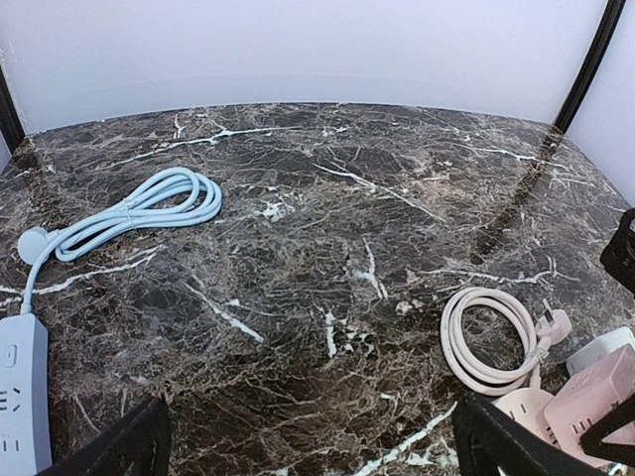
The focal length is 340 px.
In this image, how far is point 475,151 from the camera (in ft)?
1.581

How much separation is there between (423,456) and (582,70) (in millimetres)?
882

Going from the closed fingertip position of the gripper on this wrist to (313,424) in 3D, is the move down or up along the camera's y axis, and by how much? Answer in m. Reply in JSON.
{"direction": "down", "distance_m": 0.076}

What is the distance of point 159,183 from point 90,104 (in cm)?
30.1

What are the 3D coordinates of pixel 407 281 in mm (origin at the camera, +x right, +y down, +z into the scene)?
(91, 39, 306)

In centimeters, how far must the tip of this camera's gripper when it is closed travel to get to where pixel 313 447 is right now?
14.2

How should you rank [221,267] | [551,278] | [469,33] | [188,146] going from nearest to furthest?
[221,267], [551,278], [188,146], [469,33]

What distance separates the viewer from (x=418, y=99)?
22.84 inches

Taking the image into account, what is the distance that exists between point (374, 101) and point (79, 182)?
1.598 ft

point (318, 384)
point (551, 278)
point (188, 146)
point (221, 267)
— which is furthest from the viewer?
point (188, 146)

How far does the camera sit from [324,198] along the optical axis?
1.207 ft

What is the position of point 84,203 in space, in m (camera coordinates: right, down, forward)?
(-0.256, -0.041, 0.330)

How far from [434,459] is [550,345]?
148mm

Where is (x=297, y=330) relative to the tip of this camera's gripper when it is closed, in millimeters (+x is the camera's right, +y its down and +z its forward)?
(-12, 18, 171)

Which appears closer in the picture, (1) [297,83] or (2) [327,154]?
(2) [327,154]

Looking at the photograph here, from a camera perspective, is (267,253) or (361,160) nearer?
(267,253)

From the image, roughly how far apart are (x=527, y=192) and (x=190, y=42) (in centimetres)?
54.4

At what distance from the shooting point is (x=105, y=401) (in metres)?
0.203

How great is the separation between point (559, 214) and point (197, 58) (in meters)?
0.587

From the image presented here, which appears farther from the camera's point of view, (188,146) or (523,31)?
(523,31)

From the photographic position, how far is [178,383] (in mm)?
223

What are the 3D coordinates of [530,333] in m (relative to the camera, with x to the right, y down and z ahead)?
(0.203, 0.086, 0.259)

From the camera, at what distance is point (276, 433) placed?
208 mm

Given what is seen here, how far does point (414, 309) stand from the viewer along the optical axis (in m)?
0.286

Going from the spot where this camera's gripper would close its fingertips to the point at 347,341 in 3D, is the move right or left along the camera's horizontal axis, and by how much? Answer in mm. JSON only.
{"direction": "right", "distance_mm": 28}

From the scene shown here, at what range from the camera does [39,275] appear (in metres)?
0.261

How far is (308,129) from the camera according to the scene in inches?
18.12
